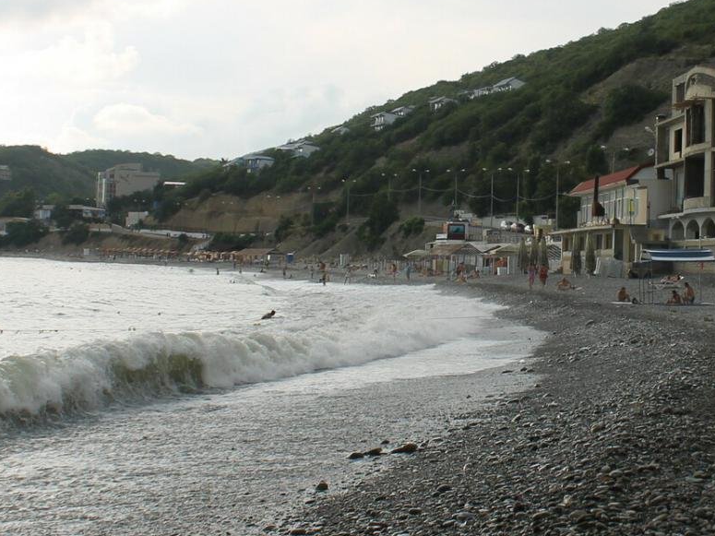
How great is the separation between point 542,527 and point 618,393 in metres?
8.13

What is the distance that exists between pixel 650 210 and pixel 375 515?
59.8 metres

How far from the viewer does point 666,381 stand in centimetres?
1516

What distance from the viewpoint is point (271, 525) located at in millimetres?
8594

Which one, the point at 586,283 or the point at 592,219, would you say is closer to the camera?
the point at 586,283

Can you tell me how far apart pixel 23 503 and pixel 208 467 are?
1.84m

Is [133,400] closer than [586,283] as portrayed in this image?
Yes

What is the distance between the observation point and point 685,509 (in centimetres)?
714

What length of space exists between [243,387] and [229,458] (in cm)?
709

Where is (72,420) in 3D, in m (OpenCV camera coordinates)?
(-3.41, 1.83, 14.88)

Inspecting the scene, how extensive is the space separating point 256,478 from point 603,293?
4036 cm

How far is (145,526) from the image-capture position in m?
8.84

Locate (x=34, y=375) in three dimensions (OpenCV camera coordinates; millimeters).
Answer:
(-3986, 1312, 15353)

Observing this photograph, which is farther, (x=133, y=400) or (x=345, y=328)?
(x=345, y=328)

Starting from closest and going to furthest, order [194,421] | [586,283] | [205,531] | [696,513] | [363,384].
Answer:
[696,513]
[205,531]
[194,421]
[363,384]
[586,283]

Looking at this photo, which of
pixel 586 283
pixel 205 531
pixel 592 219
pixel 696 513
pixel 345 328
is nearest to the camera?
pixel 696 513

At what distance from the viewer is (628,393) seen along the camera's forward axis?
14.5 m

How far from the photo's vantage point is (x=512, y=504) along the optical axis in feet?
26.3

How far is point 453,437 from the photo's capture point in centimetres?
1236

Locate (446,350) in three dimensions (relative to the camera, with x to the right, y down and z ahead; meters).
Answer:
(2.11, 1.90, 26.84)

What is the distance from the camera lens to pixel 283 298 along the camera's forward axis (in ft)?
190

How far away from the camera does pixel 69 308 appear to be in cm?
4525

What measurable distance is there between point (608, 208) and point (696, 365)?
5890 centimetres
